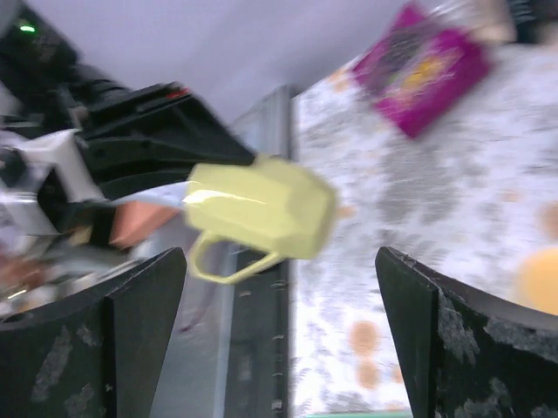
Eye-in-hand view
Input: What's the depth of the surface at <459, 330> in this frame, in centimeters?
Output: 8.0 cm.
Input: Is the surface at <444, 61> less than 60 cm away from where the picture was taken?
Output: Yes.
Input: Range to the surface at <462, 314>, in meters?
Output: 0.078 m.
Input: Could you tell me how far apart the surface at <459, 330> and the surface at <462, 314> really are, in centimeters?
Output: 0.5 cm.
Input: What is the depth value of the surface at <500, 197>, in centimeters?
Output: 35.6 cm.
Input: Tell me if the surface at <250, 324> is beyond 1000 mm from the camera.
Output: No.
